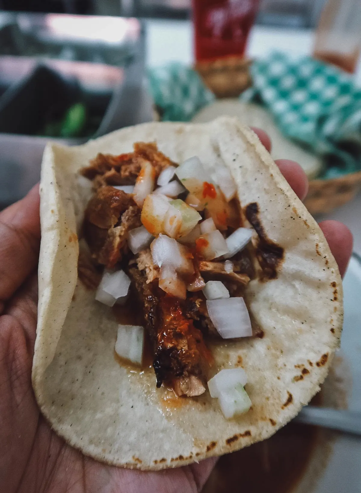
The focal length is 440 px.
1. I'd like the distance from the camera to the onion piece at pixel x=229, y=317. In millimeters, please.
160
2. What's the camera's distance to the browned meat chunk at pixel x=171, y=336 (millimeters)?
155
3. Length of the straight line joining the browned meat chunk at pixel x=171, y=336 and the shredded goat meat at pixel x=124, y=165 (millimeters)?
73
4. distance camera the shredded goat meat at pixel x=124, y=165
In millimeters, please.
182
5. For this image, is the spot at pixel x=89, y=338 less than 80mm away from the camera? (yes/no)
no
